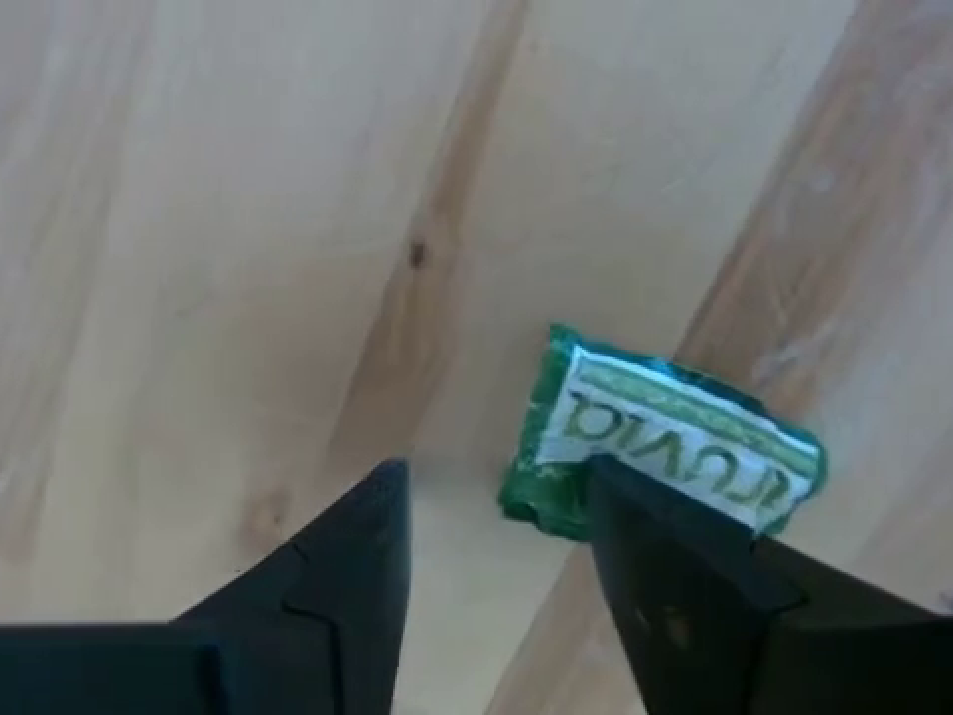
how far left or right do the fingers have to go to be in line with the packet
Report lengths in m.
right by 0.026
Measure how far the packet sits above or below the gripper's centerline in the wrist view. Report lengths in m.
up by 0.007
